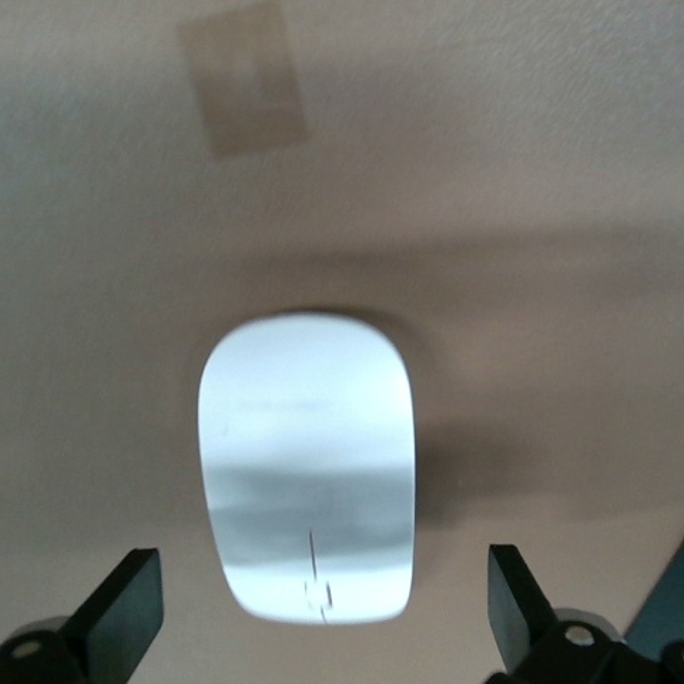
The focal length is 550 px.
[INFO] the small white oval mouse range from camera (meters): 0.151
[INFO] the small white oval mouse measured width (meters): 0.059
